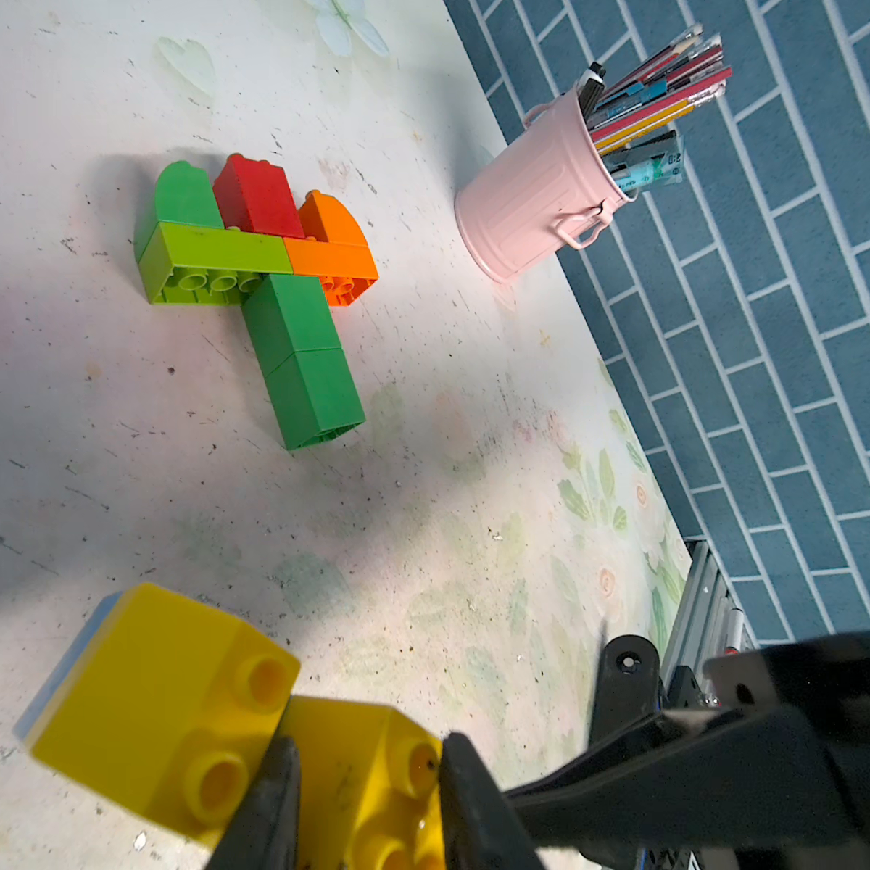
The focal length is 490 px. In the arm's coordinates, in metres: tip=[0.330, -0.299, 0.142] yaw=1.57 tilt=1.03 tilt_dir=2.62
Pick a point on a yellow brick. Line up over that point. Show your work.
Yellow brick: at (368, 780)
Spot straight below the gripper: (369, 743)
Gap right in the image ≈ -0.009 m
Gap up in the image ≈ -0.003 m
Image right, in the arm's axes = (cos(yaw), sin(yaw)) = (cos(1.57), sin(1.57)) = (0.001, 1.000)
Image up, in the arm's axes = (-sin(yaw), cos(yaw)) = (-1.000, 0.001)
Move = gap right × image right + gap up × image up = -0.009 × (0.001, 1.000) + (-0.003) × (-1.000, 0.001) = (0.003, -0.009) m
Goal = tip + move = (0.330, -0.299) + (0.003, -0.009) = (0.333, -0.308) m
Distance to move = √(0.003² + (-0.009)²) = 0.009 m
Lined up before the move (within 0.02 m)? 0.009 < 0.02, so yes
